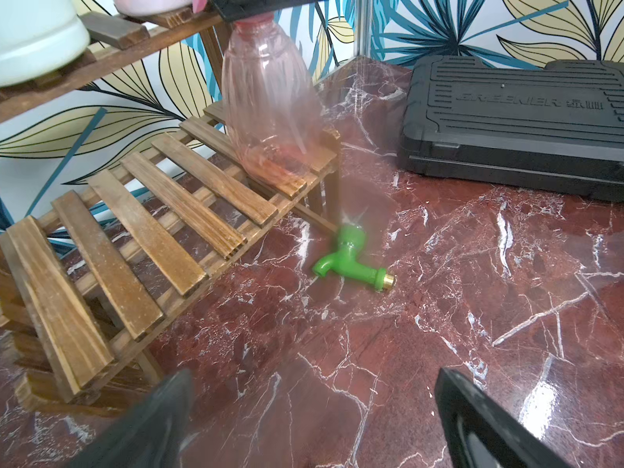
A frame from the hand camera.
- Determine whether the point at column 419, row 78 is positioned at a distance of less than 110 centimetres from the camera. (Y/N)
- Y.
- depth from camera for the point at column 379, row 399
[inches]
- Approximately 11.2 inches.
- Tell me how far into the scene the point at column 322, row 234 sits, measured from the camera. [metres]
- Approximately 0.413 metres.
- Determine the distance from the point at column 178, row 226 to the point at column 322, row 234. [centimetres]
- Approximately 21.3 centimetres.
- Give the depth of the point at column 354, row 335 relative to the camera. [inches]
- Approximately 12.7 inches.
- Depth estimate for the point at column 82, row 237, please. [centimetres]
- Approximately 25.3 centimetres.
